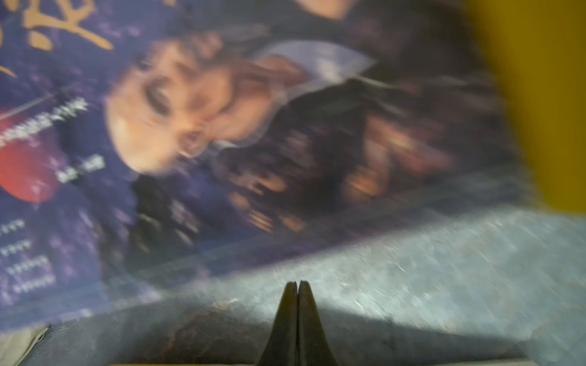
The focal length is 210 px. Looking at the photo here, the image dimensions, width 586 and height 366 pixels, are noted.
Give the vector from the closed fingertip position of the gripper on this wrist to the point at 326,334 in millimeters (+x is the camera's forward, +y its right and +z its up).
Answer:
(113, 32, -99)

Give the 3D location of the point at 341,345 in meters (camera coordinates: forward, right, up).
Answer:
(0.203, 0.045, -0.157)

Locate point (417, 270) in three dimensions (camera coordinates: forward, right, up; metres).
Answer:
(0.193, 0.113, -0.083)

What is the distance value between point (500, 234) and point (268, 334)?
0.222 metres

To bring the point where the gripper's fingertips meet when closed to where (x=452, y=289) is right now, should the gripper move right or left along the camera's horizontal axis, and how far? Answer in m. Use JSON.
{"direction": "right", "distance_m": 0.142}

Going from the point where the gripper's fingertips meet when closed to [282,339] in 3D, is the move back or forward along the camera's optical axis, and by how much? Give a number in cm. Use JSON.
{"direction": "back", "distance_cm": 3.2}

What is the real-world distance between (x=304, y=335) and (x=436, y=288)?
0.186 m

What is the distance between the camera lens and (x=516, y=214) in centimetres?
17.9

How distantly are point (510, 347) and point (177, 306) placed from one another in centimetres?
33.2

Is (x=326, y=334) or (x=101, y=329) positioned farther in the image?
(x=101, y=329)

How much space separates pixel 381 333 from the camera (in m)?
0.196

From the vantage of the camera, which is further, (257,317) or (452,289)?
(257,317)

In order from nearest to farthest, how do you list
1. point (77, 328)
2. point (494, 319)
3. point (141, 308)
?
point (494, 319) < point (141, 308) < point (77, 328)

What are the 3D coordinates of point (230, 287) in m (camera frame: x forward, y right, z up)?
(0.233, -0.074, -0.118)

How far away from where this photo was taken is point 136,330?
0.846 ft

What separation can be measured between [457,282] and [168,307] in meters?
0.313

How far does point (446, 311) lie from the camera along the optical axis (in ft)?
0.609

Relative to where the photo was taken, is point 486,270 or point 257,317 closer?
point 486,270

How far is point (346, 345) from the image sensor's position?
0.202 meters

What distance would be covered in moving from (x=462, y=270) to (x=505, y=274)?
33mm

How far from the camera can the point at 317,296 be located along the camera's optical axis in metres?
0.211

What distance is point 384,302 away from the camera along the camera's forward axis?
0.197 m

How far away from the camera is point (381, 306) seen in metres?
0.198

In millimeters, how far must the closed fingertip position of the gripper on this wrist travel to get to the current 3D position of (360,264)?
131

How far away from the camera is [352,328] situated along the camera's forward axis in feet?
0.663

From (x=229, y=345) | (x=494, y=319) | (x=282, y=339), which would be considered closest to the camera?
(x=282, y=339)
